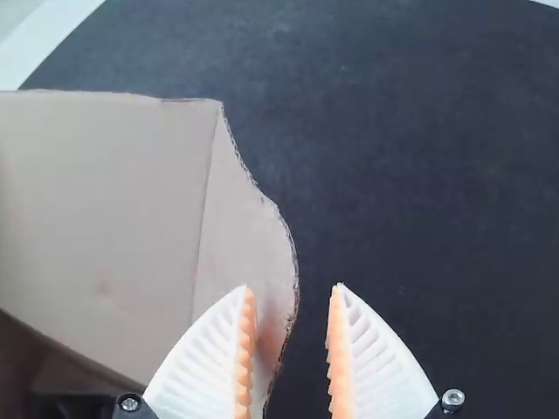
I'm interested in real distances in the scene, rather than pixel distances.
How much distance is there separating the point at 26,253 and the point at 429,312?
0.247 m

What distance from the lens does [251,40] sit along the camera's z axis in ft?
1.703

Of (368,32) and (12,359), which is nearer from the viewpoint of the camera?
(12,359)

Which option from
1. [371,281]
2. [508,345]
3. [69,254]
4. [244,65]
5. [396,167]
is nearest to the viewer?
[69,254]

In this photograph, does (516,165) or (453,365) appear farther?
(516,165)

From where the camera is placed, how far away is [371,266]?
1.057 feet

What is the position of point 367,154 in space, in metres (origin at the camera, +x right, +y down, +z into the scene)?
(0.066, -0.053, 0.383)

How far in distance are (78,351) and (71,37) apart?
593mm

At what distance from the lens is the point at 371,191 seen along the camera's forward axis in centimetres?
36.1

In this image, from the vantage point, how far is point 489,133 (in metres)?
0.379

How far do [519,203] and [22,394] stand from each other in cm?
40.6

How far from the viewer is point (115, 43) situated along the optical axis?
581 mm

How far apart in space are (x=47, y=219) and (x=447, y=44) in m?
0.431

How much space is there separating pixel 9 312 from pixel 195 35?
1.402 ft

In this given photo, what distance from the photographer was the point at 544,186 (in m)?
0.337

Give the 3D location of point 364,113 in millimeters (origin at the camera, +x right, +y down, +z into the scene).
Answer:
(70, -95, 414)

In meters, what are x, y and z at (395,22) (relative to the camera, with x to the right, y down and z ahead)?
(0.127, -0.231, 0.506)

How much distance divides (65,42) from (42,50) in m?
0.042

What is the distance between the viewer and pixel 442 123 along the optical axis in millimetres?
393

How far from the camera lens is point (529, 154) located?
35.8 cm

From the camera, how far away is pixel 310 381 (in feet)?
0.920

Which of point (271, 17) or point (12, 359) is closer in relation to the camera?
point (12, 359)

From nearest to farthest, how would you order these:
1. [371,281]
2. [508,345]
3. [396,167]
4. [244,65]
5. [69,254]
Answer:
[69,254] → [508,345] → [371,281] → [396,167] → [244,65]
